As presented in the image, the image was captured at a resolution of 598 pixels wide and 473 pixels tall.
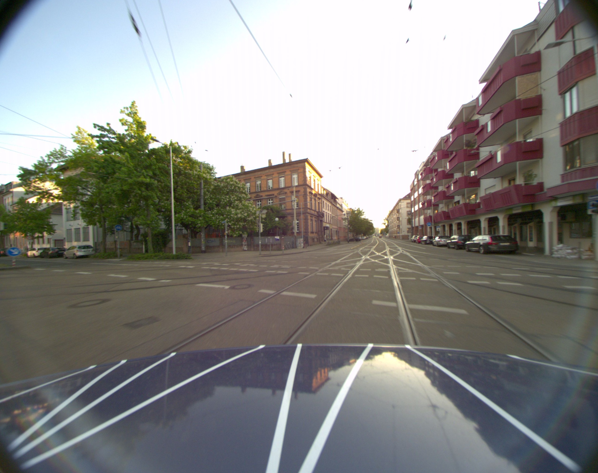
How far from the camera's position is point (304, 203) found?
37.6 meters

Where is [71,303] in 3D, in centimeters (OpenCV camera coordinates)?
(-655, 186, 602)

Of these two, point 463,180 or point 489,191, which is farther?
point 463,180

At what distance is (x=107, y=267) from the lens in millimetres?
15288

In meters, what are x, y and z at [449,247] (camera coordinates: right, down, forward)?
(17.02, 1.04, 23.89)

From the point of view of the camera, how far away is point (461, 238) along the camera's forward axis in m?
21.1

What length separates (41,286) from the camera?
28.0 feet

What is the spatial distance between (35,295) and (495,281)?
51.6 feet

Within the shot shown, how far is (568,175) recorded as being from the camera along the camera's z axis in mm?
10698

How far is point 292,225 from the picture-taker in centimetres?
3300

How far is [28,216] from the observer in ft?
106

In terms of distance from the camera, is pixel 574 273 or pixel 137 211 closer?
pixel 574 273

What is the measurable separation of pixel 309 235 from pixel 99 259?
27871 mm

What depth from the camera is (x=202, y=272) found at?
10.8m

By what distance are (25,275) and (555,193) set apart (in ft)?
96.3

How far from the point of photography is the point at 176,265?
48.1ft

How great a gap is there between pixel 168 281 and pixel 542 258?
20.7 meters

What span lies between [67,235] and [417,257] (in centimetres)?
5553

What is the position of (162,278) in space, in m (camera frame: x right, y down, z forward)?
(-6.24, 1.79, 9.52)

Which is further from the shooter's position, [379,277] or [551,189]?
[551,189]

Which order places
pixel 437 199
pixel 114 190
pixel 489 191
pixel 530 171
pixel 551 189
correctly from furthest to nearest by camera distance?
pixel 437 199
pixel 489 191
pixel 114 190
pixel 530 171
pixel 551 189

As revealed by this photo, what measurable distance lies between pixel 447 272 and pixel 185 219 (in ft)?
72.5

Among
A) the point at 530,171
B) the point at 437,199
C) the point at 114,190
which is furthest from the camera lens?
the point at 437,199
